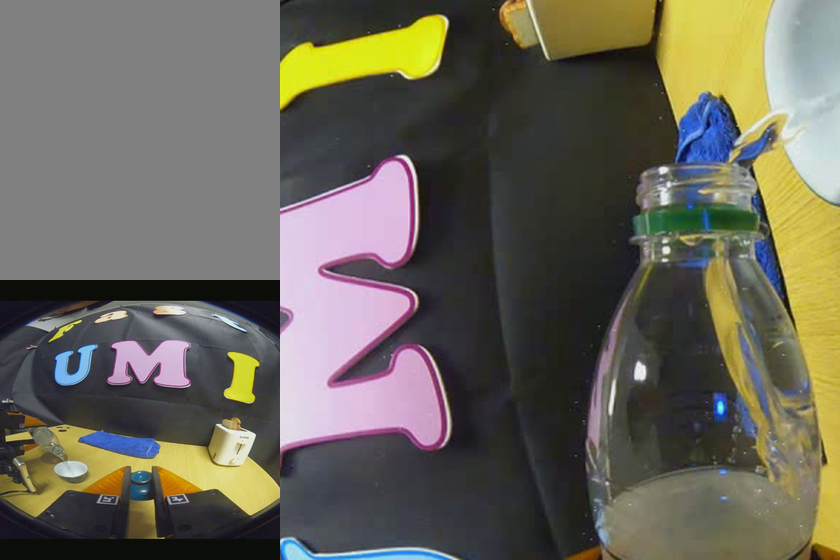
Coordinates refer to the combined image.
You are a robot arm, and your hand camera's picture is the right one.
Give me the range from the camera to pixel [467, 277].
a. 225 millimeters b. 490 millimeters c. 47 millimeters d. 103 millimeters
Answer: b
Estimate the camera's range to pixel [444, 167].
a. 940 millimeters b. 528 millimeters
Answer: b
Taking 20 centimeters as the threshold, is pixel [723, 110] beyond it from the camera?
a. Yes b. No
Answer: a
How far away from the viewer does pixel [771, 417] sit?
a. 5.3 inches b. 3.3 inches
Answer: b
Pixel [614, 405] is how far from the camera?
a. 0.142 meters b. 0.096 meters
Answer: b
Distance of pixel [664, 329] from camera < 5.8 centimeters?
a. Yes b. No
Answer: b
